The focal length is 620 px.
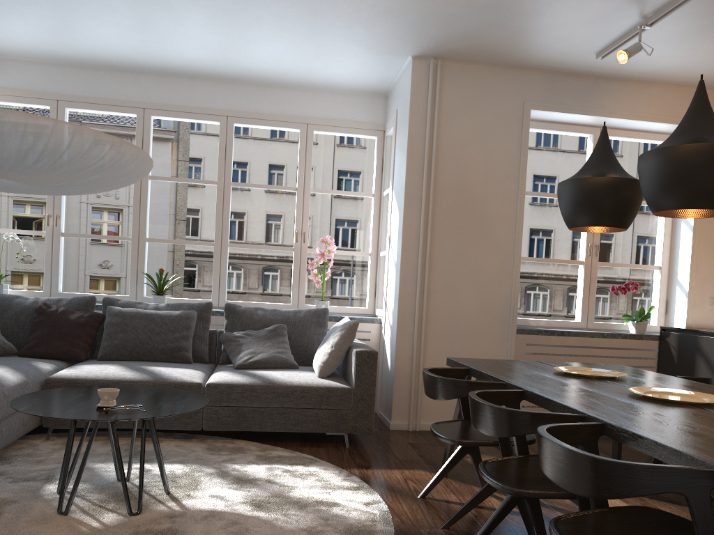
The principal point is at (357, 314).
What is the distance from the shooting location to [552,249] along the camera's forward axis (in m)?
50.4

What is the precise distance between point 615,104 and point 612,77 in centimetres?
20

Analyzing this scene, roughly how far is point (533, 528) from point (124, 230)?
6087 centimetres

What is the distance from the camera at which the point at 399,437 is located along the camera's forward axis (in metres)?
4.42

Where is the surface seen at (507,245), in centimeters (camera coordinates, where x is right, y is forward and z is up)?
(115, 474, 52)

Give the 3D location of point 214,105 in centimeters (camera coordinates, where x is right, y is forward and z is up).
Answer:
(-122, 529, 179)

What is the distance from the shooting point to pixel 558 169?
50472 millimetres

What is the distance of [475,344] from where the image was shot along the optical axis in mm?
4736

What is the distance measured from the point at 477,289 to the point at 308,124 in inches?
83.3

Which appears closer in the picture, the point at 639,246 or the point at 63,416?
the point at 63,416

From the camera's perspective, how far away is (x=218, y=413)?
391 cm

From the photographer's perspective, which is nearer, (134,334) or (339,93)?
(134,334)

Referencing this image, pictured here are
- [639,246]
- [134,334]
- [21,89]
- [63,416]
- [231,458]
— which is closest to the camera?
[63,416]

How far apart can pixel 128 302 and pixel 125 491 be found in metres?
2.34

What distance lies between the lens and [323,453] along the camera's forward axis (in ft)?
12.7

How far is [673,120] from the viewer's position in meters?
4.87

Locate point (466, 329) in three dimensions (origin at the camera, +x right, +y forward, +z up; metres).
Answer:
(0.84, 4.72, -0.12)

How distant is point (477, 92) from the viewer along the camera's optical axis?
4648mm

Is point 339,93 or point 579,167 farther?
point 579,167

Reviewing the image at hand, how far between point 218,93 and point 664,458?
4757 mm

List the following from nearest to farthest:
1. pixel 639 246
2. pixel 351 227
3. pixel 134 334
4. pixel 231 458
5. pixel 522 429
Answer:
pixel 522 429 → pixel 231 458 → pixel 134 334 → pixel 639 246 → pixel 351 227

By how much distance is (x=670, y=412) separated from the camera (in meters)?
2.14

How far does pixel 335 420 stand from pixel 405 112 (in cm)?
239
